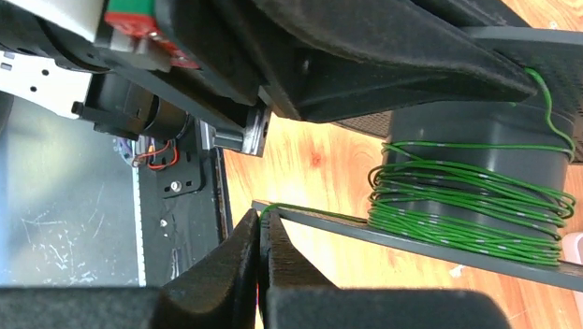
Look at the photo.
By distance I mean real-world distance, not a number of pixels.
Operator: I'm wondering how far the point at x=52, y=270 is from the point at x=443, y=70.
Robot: Around 65.0 cm.
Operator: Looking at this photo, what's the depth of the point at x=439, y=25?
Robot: Around 10.2 cm.
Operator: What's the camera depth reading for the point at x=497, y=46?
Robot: Around 11.3 cm.
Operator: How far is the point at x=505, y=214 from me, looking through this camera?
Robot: Around 15.6 cm.
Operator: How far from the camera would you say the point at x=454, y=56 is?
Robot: Around 10.6 cm.
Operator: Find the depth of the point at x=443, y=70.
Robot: Around 10.7 cm.
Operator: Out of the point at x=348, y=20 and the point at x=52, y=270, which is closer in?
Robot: The point at x=348, y=20.
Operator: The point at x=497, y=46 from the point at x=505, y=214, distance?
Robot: Around 7.2 cm.
